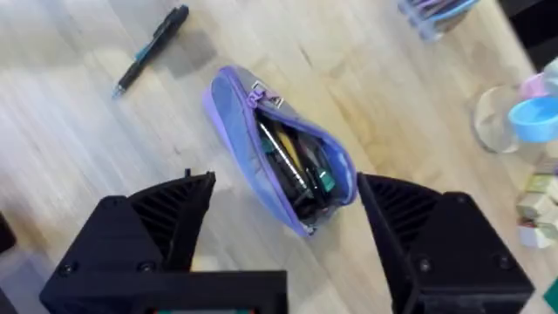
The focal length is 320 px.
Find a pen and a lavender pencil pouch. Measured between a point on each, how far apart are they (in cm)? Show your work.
Pen: at (167, 30), depth ≈ 39.4 cm
Lavender pencil pouch: at (247, 109), depth ≈ 32.3 cm
Gap across the image ≈ 15.1 cm
Depth gap = 39.4 − 32.3 = 7.1 cm
Total distance = √(gap across the image² + depth gap²) = √(15.1² + 7.1²) = 16.7 cm
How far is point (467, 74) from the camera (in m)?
0.48
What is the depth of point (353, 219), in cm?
43.8
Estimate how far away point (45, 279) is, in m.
0.36
